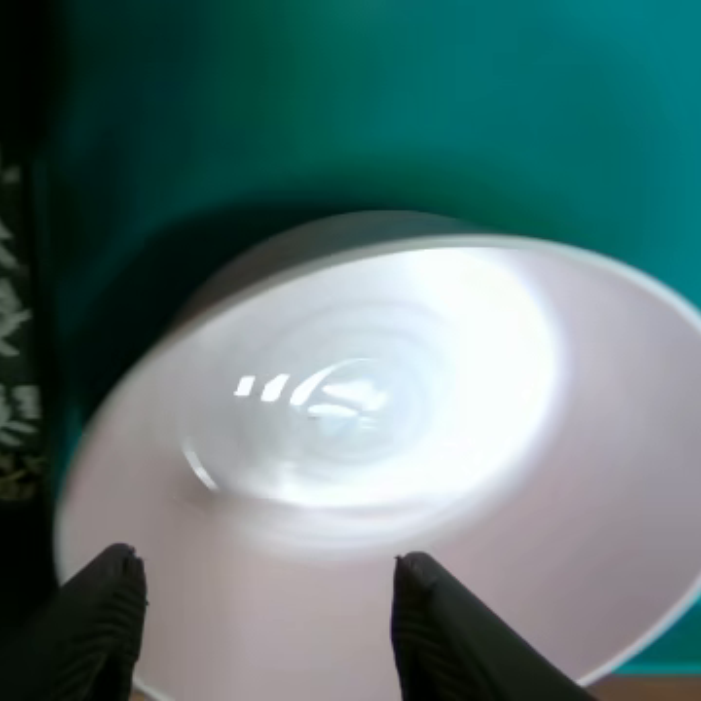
From the gripper's perspective, how far above or below its aim is the teal tray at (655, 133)?
[A] down: 5.7 centimeters
[B] up: 5.7 centimeters
[B] up: 5.7 centimeters
Identify whether the teal tray is left or right of the gripper in the image.
[A] left
[B] right
[B] right
Along the gripper's pointing direction, would the teal tray lie beyond a 4 centimeters advance?
[A] No
[B] Yes
[B] Yes
